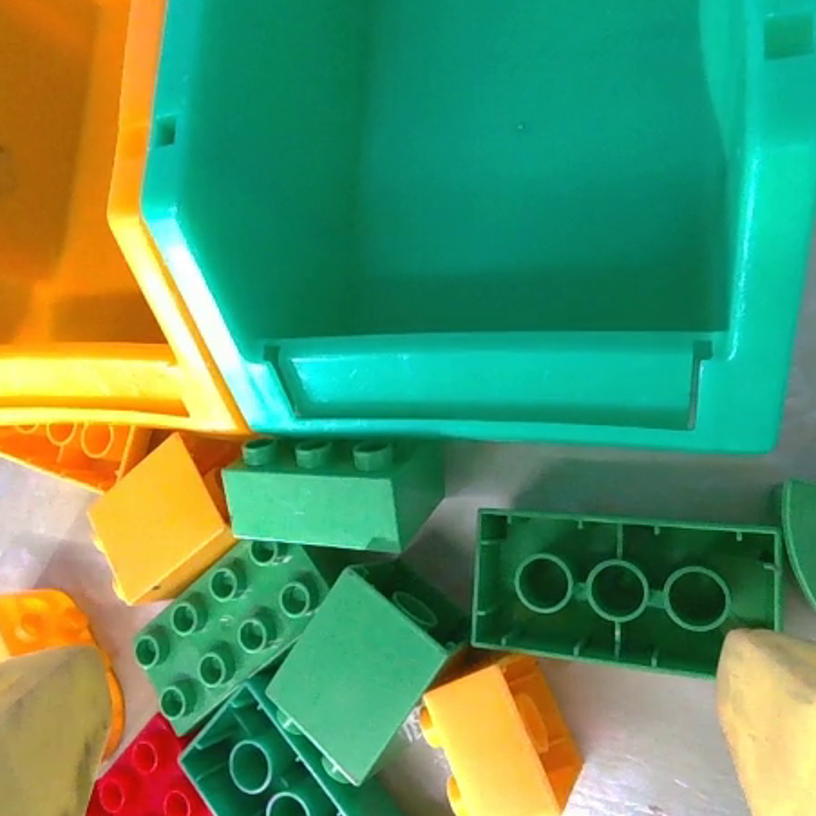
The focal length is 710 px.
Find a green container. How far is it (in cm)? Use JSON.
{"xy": [462, 198], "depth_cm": 20.1}
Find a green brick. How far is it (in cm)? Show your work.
Pixel: (639, 594)
Edge pixels: (623, 665), (633, 521)
Size in the image = √((633 − 623)² + (665 − 521)²) = 144 px
True size ≈ 3.1 cm
Distance = focal length × true size / size in the image = 710 × 3.1 / 144 = 15.3 cm
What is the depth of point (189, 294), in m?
0.154
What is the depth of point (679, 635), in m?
0.151
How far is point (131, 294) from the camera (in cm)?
24.4
